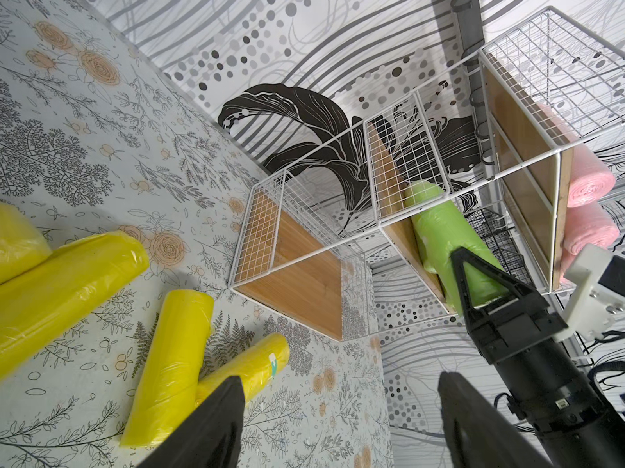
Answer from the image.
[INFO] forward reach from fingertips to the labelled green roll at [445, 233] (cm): 21
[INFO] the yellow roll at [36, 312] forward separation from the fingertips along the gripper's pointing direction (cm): 8
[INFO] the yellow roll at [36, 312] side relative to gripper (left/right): left
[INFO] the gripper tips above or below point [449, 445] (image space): above
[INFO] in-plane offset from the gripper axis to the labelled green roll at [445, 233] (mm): 123 right and 48 down
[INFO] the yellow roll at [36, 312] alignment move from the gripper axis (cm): 21 left and 4 down
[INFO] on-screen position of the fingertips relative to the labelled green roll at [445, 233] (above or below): below
